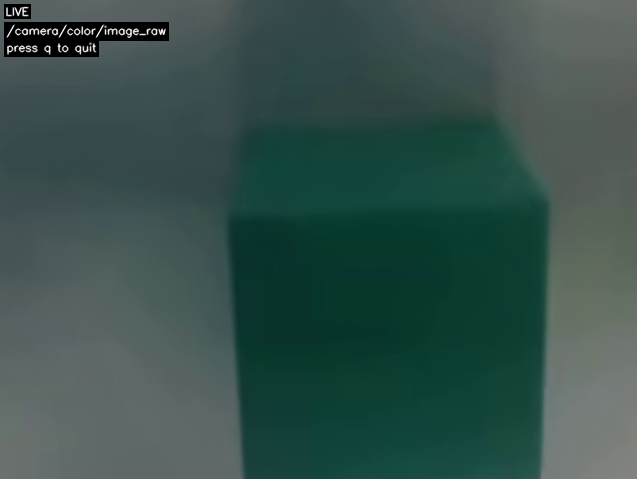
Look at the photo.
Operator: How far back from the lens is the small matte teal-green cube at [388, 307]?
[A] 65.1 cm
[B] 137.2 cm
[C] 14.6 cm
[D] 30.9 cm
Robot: [C]
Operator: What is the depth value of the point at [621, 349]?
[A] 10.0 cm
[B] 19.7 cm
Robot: [B]
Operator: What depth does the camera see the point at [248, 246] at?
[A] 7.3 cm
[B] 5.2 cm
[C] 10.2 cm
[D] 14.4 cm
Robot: [D]
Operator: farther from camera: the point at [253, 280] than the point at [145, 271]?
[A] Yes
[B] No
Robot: [B]
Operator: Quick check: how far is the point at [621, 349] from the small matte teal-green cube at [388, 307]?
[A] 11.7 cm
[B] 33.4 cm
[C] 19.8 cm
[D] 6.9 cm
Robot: [D]
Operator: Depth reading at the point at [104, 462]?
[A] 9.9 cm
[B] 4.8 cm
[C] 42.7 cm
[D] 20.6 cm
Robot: [D]
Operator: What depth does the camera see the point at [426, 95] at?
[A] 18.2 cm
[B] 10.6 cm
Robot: [A]
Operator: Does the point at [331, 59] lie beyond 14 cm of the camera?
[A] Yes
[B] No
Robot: [A]
